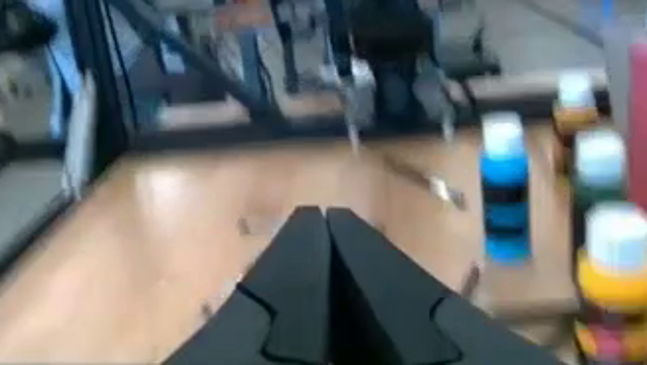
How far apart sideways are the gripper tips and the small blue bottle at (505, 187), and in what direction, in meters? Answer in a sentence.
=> The side offset from the fingertips to the small blue bottle at (505, 187) works out to 0.155 meters right.
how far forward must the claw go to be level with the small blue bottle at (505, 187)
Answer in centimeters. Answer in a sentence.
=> The forward offset of the small blue bottle at (505, 187) from the gripper's fingertips along the gripper's axis is 31.1 centimeters.
